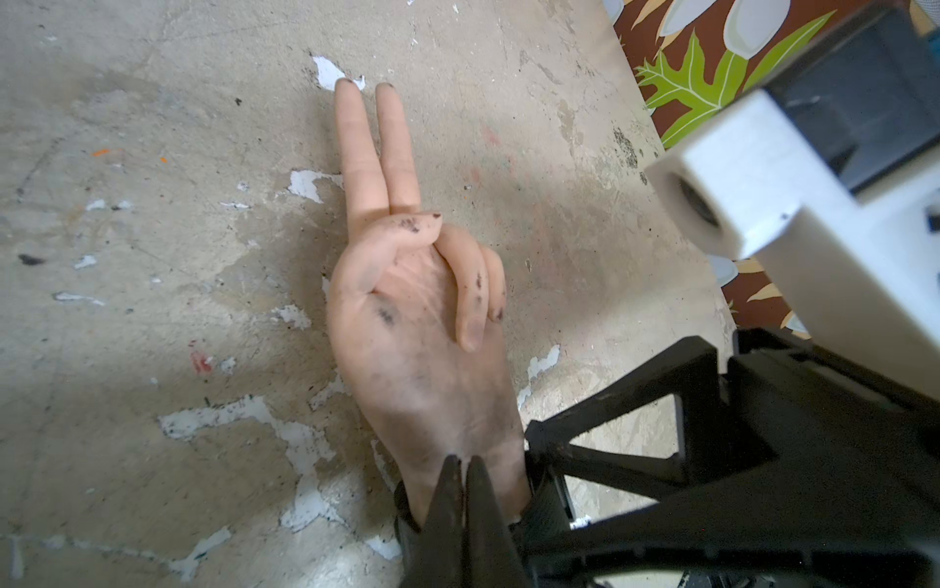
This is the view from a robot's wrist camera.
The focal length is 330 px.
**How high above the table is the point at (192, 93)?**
0 millimeters

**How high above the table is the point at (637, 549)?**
103 millimeters

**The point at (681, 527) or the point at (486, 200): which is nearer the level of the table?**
the point at (486, 200)

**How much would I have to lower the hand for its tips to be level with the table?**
71 millimeters

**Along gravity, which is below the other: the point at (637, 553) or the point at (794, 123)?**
the point at (637, 553)

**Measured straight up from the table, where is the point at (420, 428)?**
50 millimeters

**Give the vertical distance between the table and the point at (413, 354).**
53 millimeters

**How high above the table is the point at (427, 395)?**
53 millimeters

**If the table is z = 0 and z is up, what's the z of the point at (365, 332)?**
52 millimeters

